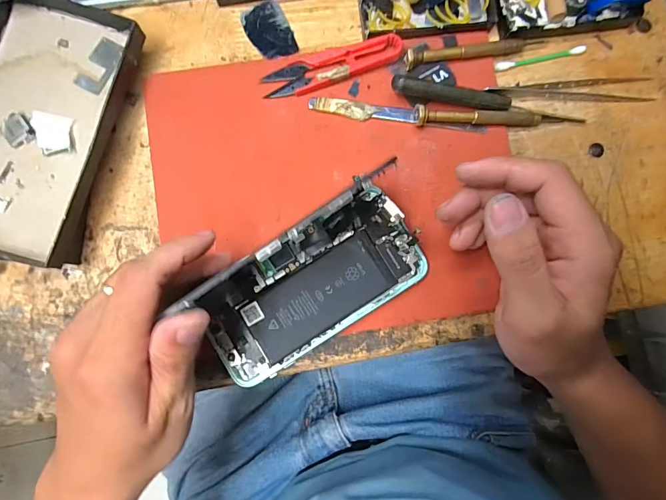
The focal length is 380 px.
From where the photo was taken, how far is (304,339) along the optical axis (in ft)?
0.83

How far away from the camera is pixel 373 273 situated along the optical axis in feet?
0.86

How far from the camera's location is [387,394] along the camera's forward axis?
1.377 feet

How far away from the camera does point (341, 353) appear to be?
26.6cm

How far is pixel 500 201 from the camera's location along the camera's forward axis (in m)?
0.19

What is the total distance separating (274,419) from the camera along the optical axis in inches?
16.77

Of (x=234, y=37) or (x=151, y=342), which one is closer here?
(x=151, y=342)

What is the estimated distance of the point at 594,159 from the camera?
28.2cm

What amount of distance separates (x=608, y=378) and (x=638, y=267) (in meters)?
0.10

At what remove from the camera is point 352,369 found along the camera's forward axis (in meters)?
0.44

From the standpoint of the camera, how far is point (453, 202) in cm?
22.5

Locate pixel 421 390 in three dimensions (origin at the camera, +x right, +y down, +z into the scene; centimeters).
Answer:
(9.6, 15.2, 41.7)

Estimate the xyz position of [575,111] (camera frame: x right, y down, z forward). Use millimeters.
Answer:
(180, -103, 286)

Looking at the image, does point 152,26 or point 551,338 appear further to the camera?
point 152,26

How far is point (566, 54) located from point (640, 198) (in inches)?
4.68

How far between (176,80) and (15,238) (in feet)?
0.49

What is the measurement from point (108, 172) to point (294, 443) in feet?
0.98

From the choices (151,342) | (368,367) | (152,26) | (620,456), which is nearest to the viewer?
(151,342)

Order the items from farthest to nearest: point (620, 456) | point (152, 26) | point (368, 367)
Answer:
1. point (368, 367)
2. point (152, 26)
3. point (620, 456)

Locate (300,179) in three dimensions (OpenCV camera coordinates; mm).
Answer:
(-23, -50, 275)

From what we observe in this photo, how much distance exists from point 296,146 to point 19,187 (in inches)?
7.22

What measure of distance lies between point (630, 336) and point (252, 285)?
0.45 meters
